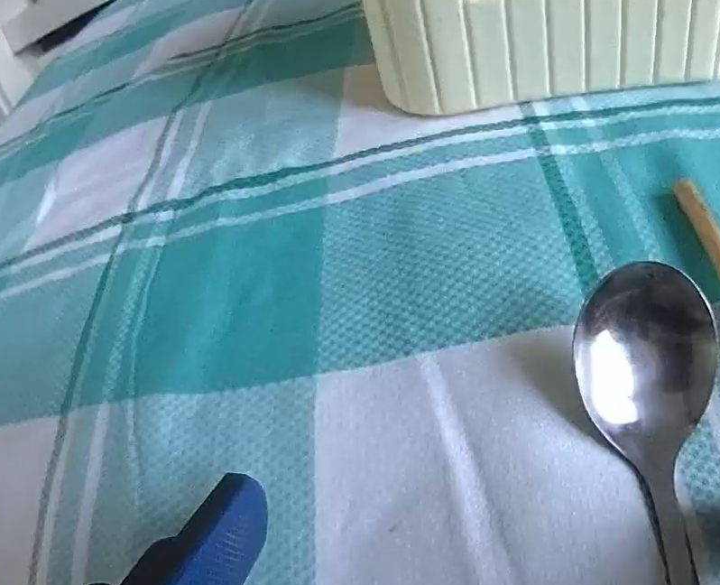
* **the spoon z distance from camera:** 0.11 m
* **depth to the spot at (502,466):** 0.12 m
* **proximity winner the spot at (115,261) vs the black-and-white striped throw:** can't see any black-and-white striped throw
